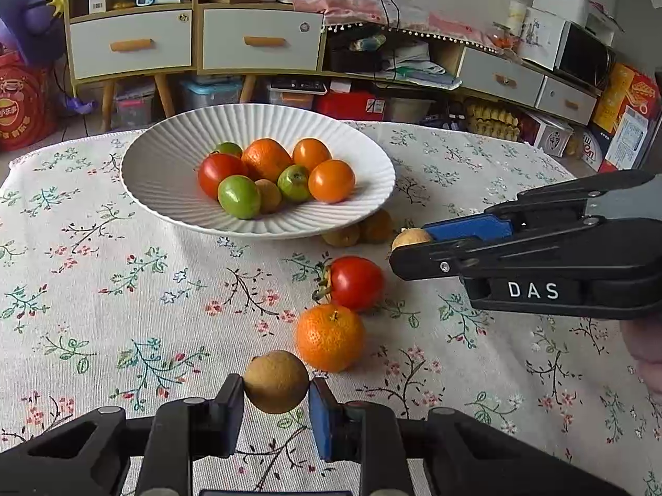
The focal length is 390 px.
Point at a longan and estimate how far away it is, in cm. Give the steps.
Position in the image: (277, 381)
Edge pixels: (266, 354), (287, 411)
Size in the image = √((287 - 266)² + (411 - 354)²) = 61 px
True size ≈ 2.3 cm
Distance from the camera = focal length · true size / size in the image = 390 · 2.3 / 61 = 14.7 cm
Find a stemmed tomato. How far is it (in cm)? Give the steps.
Position in the image: (354, 282)
Edge pixels: (325, 274), (383, 290)
Size in the image = √((383 - 325)² + (290 - 274)²) = 60 px
True size ≈ 3.5 cm
Distance from the camera = focal length · true size / size in the image = 390 · 3.5 / 60 = 22.8 cm
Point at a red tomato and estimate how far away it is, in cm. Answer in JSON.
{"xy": [220, 172], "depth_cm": 26.8}
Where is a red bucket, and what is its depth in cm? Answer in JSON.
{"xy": [20, 96], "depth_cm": 91.6}
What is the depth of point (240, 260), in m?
0.261
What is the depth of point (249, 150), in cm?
28.8
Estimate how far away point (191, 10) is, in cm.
85.4
